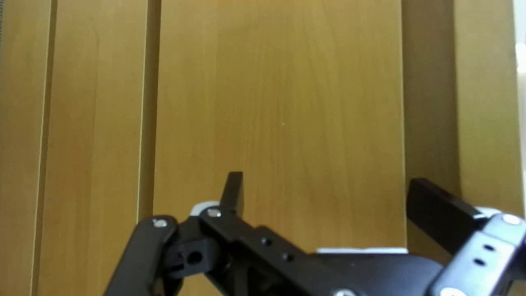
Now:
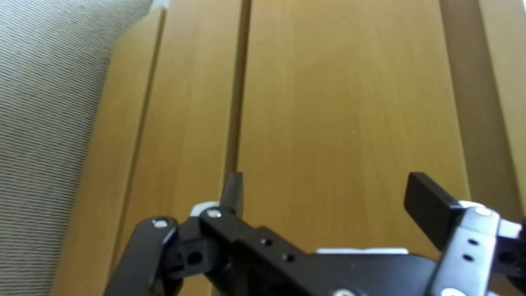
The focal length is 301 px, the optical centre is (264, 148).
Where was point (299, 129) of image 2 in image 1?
[223, 110]
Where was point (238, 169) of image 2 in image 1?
[156, 152]
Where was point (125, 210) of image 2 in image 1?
[44, 185]
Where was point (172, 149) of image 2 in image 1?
[85, 117]
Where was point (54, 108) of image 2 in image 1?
out of view
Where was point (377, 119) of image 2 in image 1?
[312, 107]
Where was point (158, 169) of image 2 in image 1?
[72, 140]
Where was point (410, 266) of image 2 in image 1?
on the gripper
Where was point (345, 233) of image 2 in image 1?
hidden
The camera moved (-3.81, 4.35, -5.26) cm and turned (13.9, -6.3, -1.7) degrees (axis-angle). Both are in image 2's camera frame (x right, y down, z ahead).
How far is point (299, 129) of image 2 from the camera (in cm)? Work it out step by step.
Match in image 1: (223, 110)
Lens distortion: small
With the camera's turn undone = (223, 110) rotated by (-13.9, 6.3, 1.7) degrees = (257, 183)
Disparity in y = 183 - 129 = 54 px
Pixels from centre = 183 - 148 = 35 px
Depth = (focal length · move down - pixels from centre · move ahead) / disparity = (301 · 4.35 - 35 · (-5.26)) / 54 = (1309.35 - (-184.1)) / 54 = 1493.45 / 54 = 27.7 cm
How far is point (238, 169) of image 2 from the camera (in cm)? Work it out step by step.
Match in image 1: (156, 152)
Lens distortion: small
With the camera's turn undone = (156, 152) rotated by (-13.9, 6.3, 1.7) degrees = (188, 223)
Disparity in y = 223 - 169 = 54 px
Pixels from centre = 223 - 148 = 75 px
Depth = (focal length · move down - pixels from centre · move ahead) / disparity = (301 · 4.35 - 75 · (-5.26)) / 54 = (1309.35 - (-394.5)) / 54 = 1703.85 / 54 = 31.6 cm
